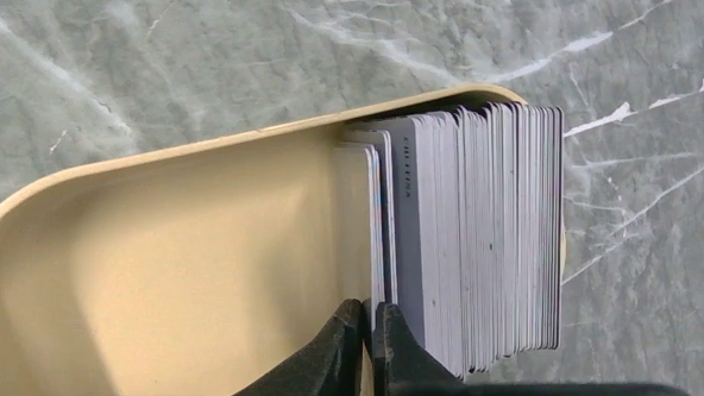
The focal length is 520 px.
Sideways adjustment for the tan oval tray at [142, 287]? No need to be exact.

left: 8cm

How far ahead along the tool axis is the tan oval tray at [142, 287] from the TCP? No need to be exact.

about 2cm

